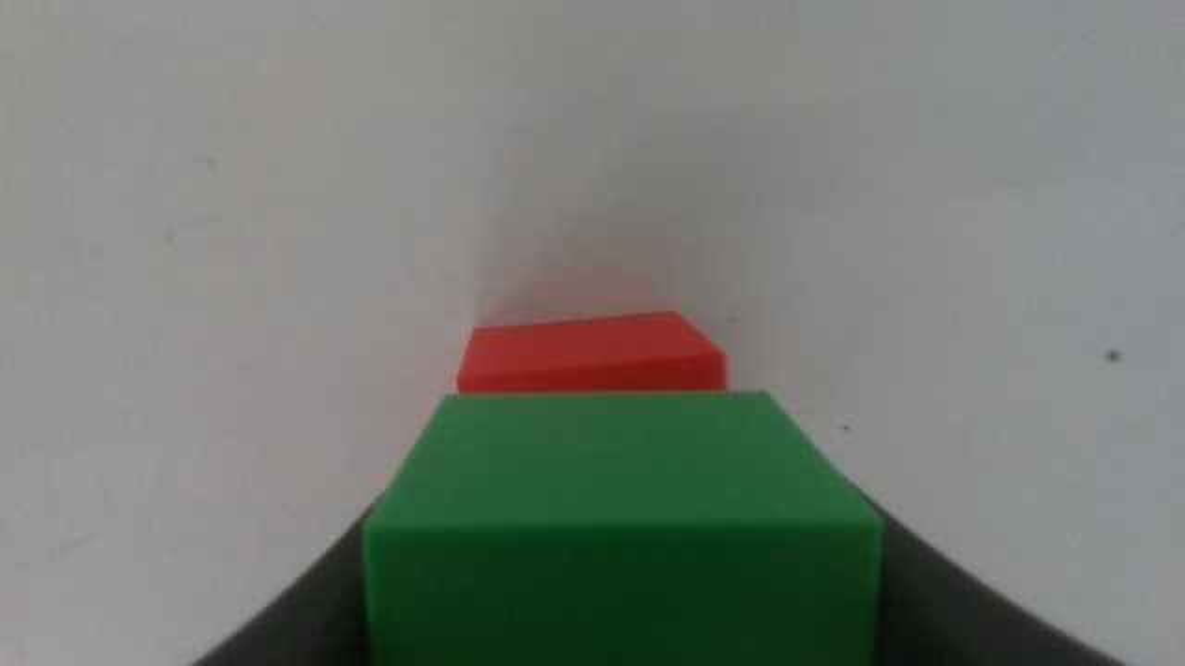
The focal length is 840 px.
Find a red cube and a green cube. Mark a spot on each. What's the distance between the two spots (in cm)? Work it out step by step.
Red cube: pixel (589, 352), depth ≈ 16.6 cm
Green cube: pixel (621, 528), depth ≈ 8.8 cm
Offset in the image plane ≈ 1.8 cm
Depth offset = 16.6 − 8.8 = 7.8 cm
Distance = √(offset in the image plane² + depth offset²) = √(1.8² + 7.8²) = 8.0 cm
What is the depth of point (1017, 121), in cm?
19.5
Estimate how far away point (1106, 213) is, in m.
0.20
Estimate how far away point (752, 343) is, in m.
0.20
